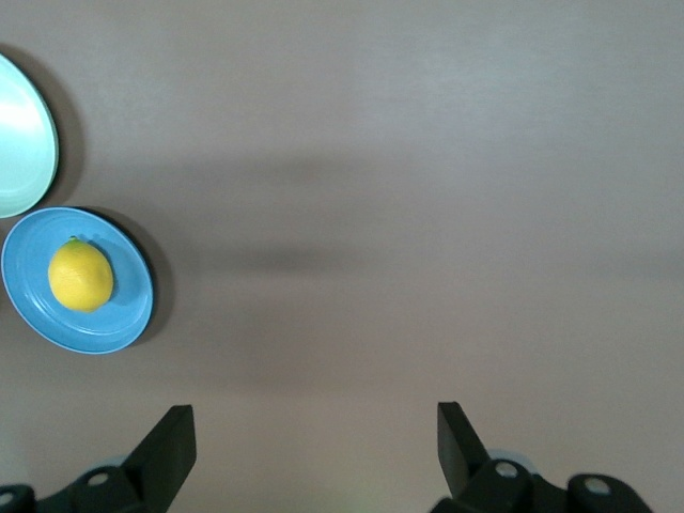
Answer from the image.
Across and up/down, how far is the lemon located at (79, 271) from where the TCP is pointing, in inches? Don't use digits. Eleven inches left, then zero inches up
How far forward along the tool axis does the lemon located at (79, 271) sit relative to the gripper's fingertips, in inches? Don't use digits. Twelve inches
